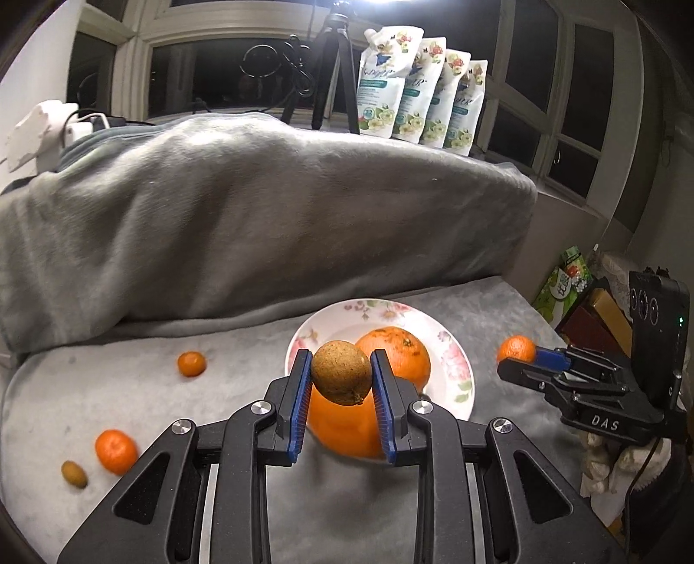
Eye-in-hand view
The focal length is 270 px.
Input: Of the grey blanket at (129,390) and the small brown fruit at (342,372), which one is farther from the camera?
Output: The more distant is the grey blanket.
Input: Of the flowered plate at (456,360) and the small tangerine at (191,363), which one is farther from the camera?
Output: The more distant is the flowered plate.
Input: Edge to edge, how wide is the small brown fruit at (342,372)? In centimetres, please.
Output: Somewhere near 2.5 centimetres.
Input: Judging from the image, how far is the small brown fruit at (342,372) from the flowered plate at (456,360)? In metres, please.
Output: I'd say 0.194 metres.
